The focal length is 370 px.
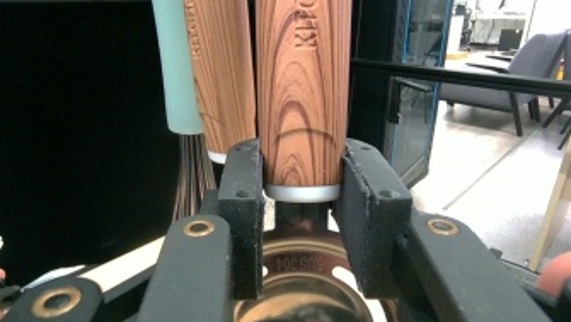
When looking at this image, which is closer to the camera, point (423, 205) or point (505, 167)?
point (423, 205)

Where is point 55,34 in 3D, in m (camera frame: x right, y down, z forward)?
(-0.612, -0.336, 0.966)

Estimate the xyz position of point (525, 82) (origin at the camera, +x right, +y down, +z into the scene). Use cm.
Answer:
(61.7, -20.1, 95.6)

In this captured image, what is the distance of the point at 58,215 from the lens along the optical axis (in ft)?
3.691

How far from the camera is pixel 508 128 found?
10.214 ft

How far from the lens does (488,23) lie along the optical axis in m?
4.672

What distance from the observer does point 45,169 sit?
1.056 metres

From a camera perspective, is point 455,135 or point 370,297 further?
point 455,135

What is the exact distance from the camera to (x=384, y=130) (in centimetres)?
154.3

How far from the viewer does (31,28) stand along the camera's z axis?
0.926m

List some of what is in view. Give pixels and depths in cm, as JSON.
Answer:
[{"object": "wood-handled ladle", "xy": [304, 67], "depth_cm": 9.1}]

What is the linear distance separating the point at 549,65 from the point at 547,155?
0.797 m

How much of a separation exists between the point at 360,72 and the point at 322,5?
4.733 feet

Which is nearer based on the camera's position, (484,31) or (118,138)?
(118,138)

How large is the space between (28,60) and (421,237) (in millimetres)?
1153

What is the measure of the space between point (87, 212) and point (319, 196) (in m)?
1.274

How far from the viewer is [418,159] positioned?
208.0cm

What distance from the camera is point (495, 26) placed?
461.5 centimetres
